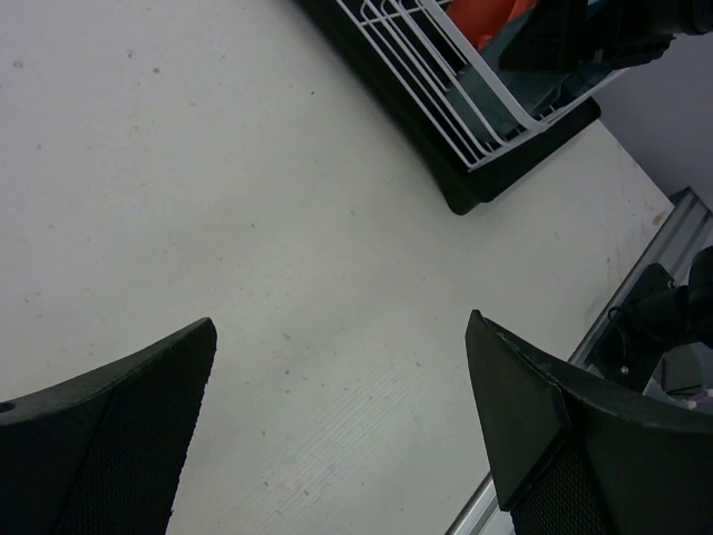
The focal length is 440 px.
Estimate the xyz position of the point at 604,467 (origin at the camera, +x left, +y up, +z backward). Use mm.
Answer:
(-42, -34, -74)

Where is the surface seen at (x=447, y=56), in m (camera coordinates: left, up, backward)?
(-0.100, 0.256, -0.515)

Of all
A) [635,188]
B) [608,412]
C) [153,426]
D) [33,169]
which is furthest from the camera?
[635,188]

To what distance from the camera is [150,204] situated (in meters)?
0.367

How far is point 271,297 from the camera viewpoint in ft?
1.238

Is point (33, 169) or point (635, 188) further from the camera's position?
point (635, 188)

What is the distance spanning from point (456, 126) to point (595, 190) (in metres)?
0.270

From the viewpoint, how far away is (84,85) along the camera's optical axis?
0.381 metres

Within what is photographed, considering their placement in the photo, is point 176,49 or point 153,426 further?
point 176,49

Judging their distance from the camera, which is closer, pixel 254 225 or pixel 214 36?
pixel 254 225

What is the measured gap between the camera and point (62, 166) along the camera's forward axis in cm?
35.1

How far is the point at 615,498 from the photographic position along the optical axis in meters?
0.072

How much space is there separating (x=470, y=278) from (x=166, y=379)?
388 millimetres

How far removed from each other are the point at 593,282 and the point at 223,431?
0.457m

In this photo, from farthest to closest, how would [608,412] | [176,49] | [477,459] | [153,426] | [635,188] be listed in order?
1. [635,188]
2. [176,49]
3. [477,459]
4. [153,426]
5. [608,412]

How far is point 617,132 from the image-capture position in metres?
0.702

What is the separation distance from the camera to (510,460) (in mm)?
109

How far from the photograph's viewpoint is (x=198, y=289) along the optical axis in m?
0.357

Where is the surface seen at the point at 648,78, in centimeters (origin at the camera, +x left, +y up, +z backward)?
(-42.1, 28.4, -63.3)

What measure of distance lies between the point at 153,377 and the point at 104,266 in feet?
0.899

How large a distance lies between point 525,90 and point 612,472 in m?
0.389

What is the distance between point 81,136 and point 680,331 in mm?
611

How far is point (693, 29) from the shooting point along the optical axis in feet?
0.905
